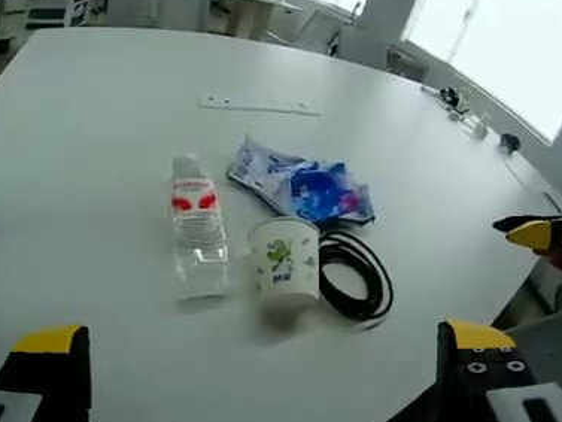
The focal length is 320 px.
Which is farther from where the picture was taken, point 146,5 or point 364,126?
point 146,5

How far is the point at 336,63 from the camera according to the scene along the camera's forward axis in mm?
1241

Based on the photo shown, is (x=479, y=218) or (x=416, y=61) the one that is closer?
(x=479, y=218)

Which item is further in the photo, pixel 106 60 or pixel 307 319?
pixel 106 60

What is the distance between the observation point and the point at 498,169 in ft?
3.258

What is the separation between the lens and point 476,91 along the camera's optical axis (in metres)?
2.097

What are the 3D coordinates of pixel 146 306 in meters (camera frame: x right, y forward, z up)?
(-0.120, 0.257, -0.088)

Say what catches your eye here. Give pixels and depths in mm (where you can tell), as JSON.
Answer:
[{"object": "blue plastic bag", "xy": [303, 184], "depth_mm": 411}, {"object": "clear water bottle", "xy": [197, 224]}, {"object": "thin white strip", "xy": [257, 106], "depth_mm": 628}, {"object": "white table", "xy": [76, 134], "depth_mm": 384}, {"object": "coiled black cable", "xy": [357, 275]}, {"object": "paper cup", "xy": [285, 264], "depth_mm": 281}]

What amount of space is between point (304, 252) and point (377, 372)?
0.149 m

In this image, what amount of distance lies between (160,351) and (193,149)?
0.303 m

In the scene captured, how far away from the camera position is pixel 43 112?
0.394m

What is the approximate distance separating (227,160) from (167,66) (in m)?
0.391

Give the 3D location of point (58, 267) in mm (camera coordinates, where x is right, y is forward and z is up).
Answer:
(-211, 244, -58)

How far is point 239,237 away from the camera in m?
0.356

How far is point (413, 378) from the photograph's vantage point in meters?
0.285

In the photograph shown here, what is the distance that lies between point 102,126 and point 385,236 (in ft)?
1.524

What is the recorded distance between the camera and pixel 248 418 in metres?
0.215

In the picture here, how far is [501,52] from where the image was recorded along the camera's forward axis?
6.052ft
